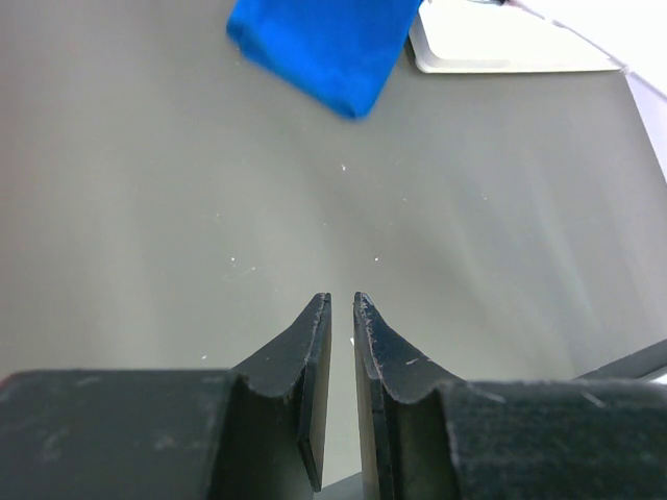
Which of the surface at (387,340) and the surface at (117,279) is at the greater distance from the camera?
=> surface at (117,279)
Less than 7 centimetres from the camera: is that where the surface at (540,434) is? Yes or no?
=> yes
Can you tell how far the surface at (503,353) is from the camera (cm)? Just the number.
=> 46
